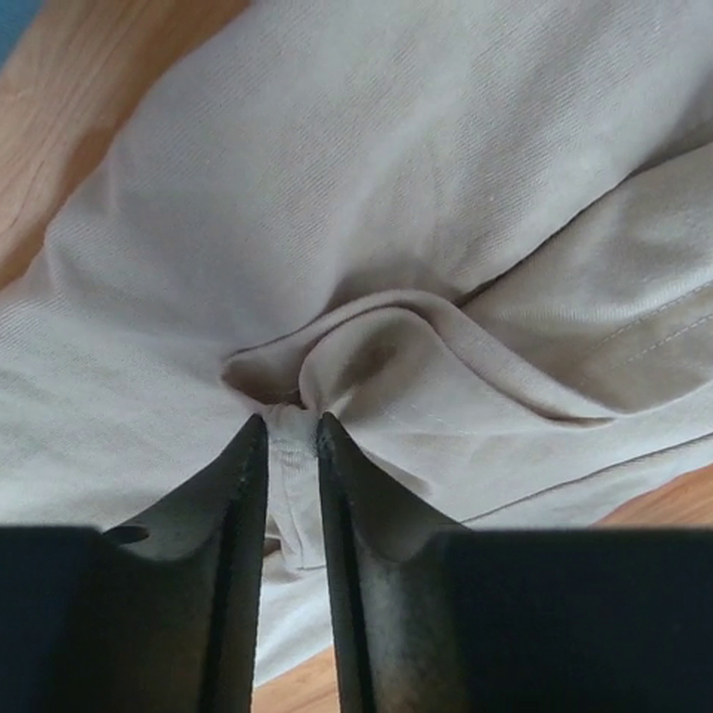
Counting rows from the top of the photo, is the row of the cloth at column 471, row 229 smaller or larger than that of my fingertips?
Smaller.

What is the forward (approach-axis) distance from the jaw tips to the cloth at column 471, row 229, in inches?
Approximately 0.9 in.

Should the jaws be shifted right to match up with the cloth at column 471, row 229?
Yes.

